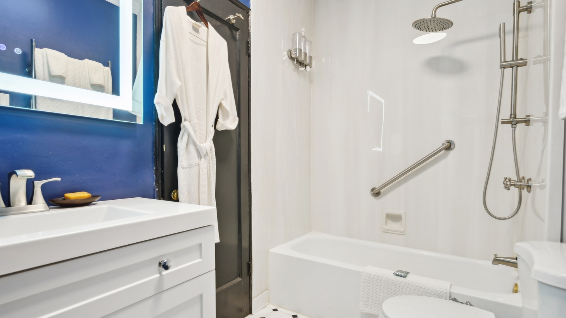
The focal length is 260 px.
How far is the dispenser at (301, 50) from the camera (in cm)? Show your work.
Endpoints: (303, 30), (304, 69)
Real size ≈ 34.0 cm
Apparent size = √((304 − 303)² + (69 − 30)²) = 39 px
Distance = focal length × real size / apparent size = 260 × 34.0 / 39 = 226.7 cm
